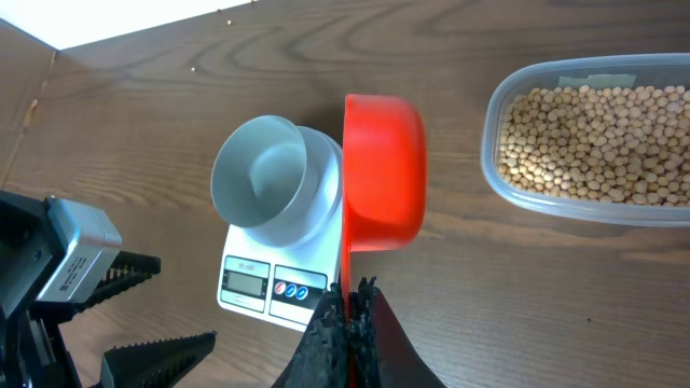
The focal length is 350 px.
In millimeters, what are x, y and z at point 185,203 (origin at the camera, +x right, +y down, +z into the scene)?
(-225, 16, 505)

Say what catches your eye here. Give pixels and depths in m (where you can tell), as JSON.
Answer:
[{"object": "clear tub", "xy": [583, 211]}, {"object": "beans", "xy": [593, 128], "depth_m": 0.261}, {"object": "red scoop", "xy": [384, 171], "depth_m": 0.102}]

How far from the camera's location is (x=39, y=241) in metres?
0.173

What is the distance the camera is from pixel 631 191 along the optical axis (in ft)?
0.795

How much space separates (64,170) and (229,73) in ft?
1.374

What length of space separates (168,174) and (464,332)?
0.466m

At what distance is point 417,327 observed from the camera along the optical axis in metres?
0.327

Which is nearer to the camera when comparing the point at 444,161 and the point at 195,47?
the point at 444,161

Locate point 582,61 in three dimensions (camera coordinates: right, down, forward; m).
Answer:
(0.180, -0.097, 0.258)

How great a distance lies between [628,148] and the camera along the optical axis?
9.83 inches

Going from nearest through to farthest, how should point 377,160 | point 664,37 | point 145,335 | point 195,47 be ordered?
point 377,160 → point 664,37 → point 145,335 → point 195,47

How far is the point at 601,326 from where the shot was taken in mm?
270

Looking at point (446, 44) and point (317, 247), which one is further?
point (446, 44)

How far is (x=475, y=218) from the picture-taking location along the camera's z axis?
13.03 inches

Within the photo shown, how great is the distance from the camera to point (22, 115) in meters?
0.809

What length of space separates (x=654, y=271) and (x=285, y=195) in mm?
329

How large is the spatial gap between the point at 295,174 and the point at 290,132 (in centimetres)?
4.8

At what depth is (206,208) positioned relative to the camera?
48.4 centimetres
